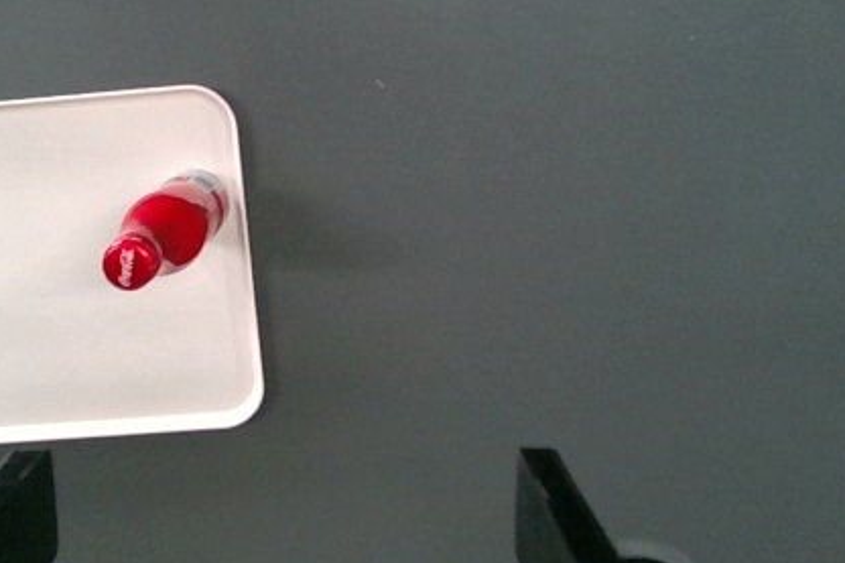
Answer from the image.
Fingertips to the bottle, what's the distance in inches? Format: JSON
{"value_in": 12.7}
